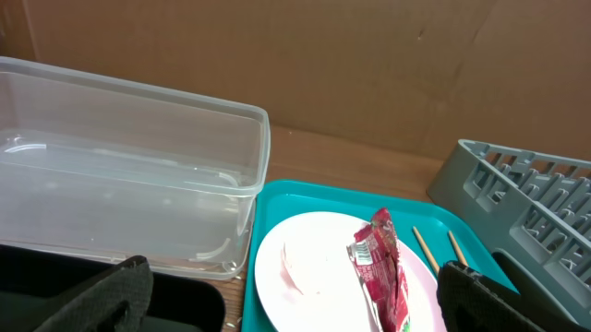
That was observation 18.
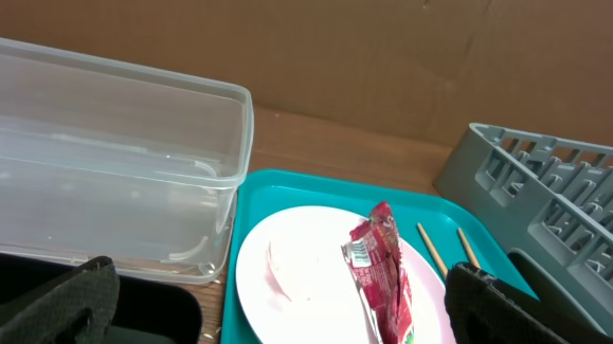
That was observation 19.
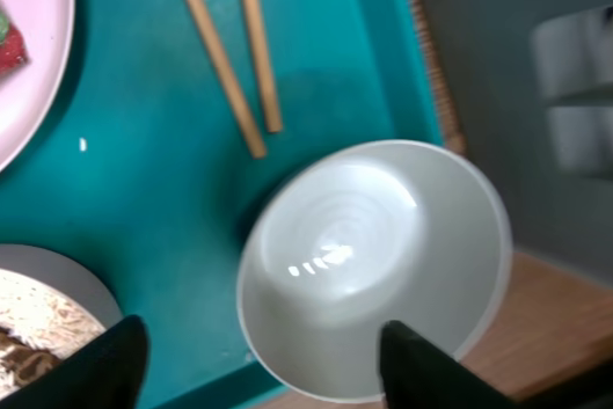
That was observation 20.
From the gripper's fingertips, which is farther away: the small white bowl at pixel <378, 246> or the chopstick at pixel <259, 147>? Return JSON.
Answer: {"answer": "small white bowl"}
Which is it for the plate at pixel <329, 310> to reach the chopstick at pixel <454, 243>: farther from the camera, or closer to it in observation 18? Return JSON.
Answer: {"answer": "farther"}
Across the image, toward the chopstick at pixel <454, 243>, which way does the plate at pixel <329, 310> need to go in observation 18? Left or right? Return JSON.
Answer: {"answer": "right"}
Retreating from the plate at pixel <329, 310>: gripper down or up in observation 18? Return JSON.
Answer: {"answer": "up"}
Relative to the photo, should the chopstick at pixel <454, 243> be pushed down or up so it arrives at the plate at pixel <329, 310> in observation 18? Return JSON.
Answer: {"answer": "down"}
